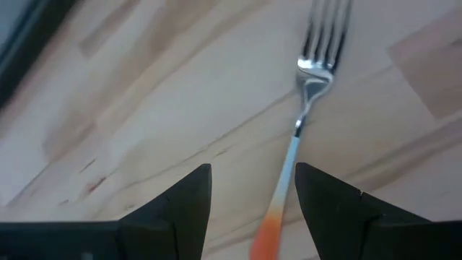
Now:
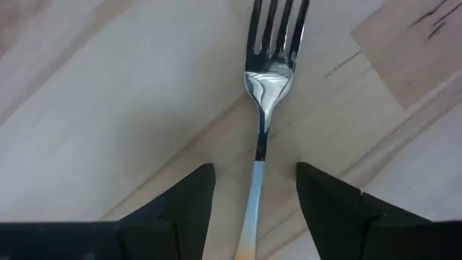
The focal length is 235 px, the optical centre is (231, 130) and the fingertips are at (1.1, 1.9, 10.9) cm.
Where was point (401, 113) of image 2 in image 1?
[432, 121]
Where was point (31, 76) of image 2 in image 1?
[168, 69]
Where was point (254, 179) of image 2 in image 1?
[289, 152]
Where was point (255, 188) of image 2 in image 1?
[289, 159]
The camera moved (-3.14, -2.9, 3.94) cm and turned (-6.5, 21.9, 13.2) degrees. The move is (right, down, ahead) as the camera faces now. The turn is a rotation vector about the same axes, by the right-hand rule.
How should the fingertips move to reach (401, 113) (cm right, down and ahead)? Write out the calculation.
Same point in image 1: (432, 121)
Lens distortion: small
Without the rotation = (432, 121) rotated by (6.5, -21.9, -13.2) degrees = (305, 70)
Disparity in x = 305 − 401 = -96 px
Pixels from centre = 305 − 231 = 74 px
Depth = (focal length × move right − pixels from centre × move ahead) / disparity = (235 × (-3.14) − 74 × 3.94) / (-96) = (-737.9 − 291.56) / (-96) = -1029.46 / (-96) = 10.7 cm
Right of the camera = (x − centre x) × depth / focal length = (401 − 231) × 10.7 / 235 = 7.7 cm
Down from the camera = (y − centre y) × depth / focal length = (113 − 130) × 10.7 / 235 = -0.8 cm
From the fingertips = (right, down, depth) − fingertips = (7.7, -0.8, 10.7) − (1.1, 1.9, 10.9) = (6.6, -2.7, -0.2) cm
Would closing now pinch that exact spot? no
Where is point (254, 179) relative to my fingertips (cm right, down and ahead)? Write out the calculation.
Same point in image 1: (289, 152)
Lens distortion: small
Without the rotation = (289, 152) rotated by (6.5, -21.9, -13.2) degrees = (199, 122)
Disparity in y = 122 − 179 = -57 px
Pixels from centre = 122 − 130 = -8 px
Depth = (focal length × move down − pixels from centre × move ahead) / disparity = (235 × (-2.9) − (-8) × 3.94) / (-57) = (-681.5 − (-31.52)) / (-57) = -649.98 / (-57) = 11.4 cm
Right of the camera = (x − centre x) × depth / focal length = (254 − 231) × 11.4 / 235 = 1.1 cm
Down from the camera = (y − centre y) × depth / focal length = (179 − 130) × 11.4 / 235 = 2.4 cm
From the fingertips = (right, down, depth) − fingertips = (1.1, 2.4, 11.4) − (1.1, 1.9, 10.9) = (0.0, 0.5, 0.5) cm
Would closing now pinch that exact spot? yes
